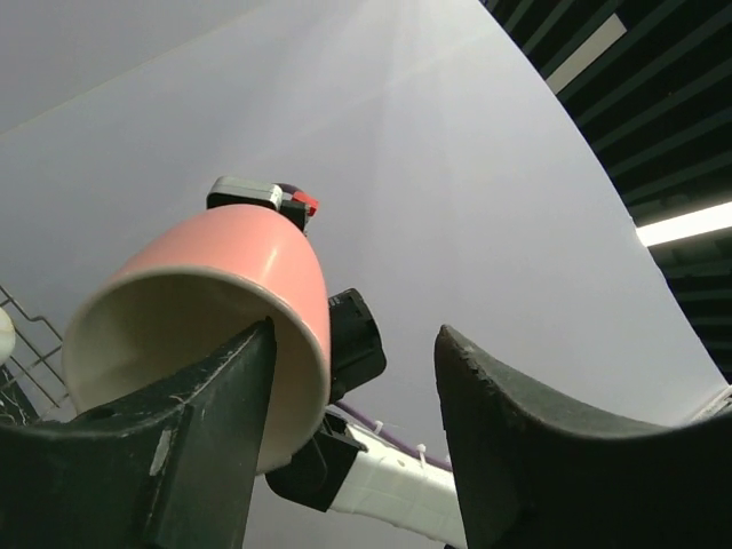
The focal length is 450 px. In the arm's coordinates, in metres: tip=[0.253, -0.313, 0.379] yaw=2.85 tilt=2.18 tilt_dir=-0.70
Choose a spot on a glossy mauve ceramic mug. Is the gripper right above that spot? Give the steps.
Glossy mauve ceramic mug: at (232, 268)
Where the gripper would land: (328, 351)
Gap right in the picture: about -0.031 m
Gap up in the picture: about -0.027 m (measured in the arm's xy plane; from this camera angle, the point appears above the landing spot)
Picture right, in the arm's axes = (cos(yaw), sin(yaw)) = (cos(2.85), sin(2.85)) = (-0.958, 0.287)
Picture up, in the arm's axes = (-sin(yaw), cos(yaw)) = (-0.287, -0.958)
Move = gap right * picture right + gap up * picture up = -0.031 * (-0.958, 0.287) + (-0.027) * (-0.287, -0.958) = (0.037, 0.017) m
Target = tip + move = (0.253, -0.313) + (0.037, 0.017) = (0.290, -0.296) m
Distance to move = sqrt(0.037^2 + 0.017^2) = 0.041 m
Lined up (within 0.02 m)? 0.041 >= 0.02, so no
